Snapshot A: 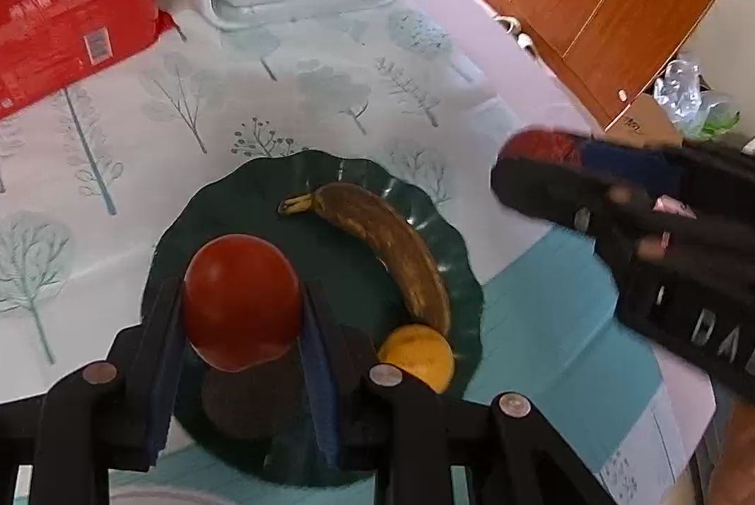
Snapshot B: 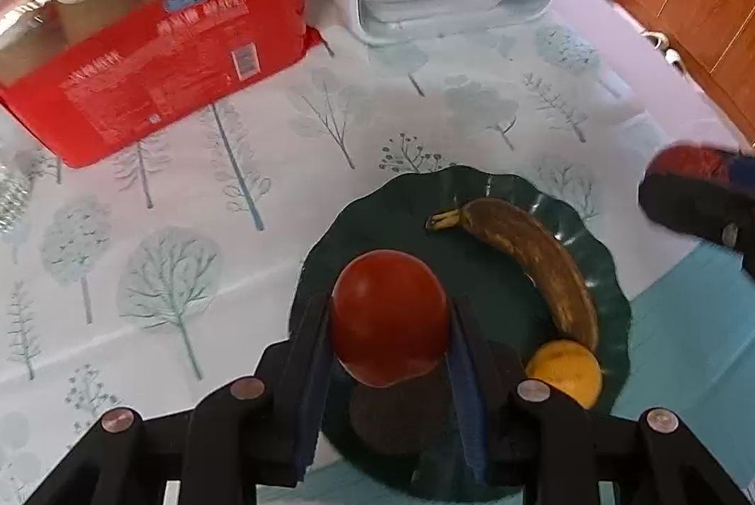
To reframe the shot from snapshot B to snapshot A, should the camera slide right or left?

Right.

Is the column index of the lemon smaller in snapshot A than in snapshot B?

Yes.

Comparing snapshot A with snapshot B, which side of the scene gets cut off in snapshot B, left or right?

Right.

